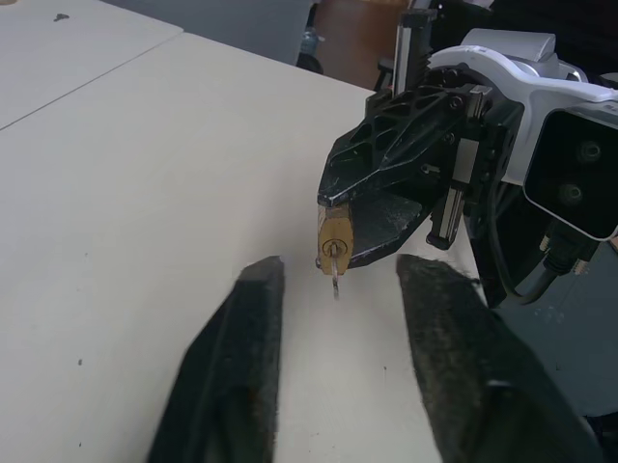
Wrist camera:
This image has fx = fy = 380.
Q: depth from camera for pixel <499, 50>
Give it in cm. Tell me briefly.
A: The camera sees pixel <499, 50> at a depth of 16.6 cm.
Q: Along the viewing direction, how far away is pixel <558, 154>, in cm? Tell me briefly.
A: Looking through the camera, pixel <558, 154> is about 13.7 cm away.
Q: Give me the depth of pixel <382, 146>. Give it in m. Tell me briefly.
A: Pixel <382, 146> lies at roughly 0.126 m from the camera.
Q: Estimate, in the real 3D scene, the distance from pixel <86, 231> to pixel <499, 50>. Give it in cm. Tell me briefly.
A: Going straight from pixel <86, 231> to pixel <499, 50> covers 24.4 cm.
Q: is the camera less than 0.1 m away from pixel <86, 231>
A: No
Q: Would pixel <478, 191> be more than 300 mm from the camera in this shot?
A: No
